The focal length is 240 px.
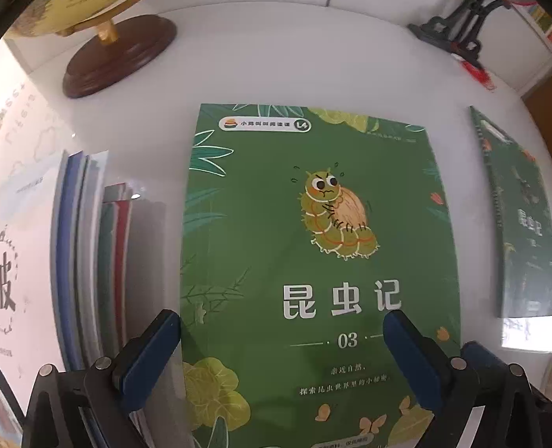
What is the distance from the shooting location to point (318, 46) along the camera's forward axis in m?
0.181

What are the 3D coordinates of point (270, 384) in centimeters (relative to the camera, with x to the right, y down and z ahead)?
(-0.3, 7.3, 9.3)

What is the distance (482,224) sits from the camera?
0.472 ft

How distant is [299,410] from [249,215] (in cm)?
9.9

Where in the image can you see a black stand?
(457, 24)

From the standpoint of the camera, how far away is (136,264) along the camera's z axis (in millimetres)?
116

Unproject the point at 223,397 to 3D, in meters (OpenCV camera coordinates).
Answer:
(-0.025, 0.080, 0.090)

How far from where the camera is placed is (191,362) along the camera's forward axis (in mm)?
95

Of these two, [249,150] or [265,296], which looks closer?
[265,296]

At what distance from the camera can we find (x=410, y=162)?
0.453 feet

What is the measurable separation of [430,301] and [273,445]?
115 mm

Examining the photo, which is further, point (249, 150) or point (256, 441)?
point (249, 150)

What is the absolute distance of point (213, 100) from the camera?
0.150m

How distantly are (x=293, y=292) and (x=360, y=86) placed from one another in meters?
0.169

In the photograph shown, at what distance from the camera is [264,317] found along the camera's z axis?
0.337 feet

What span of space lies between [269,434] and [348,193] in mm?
132

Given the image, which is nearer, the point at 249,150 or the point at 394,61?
the point at 249,150

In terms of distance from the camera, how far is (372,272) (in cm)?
11.3
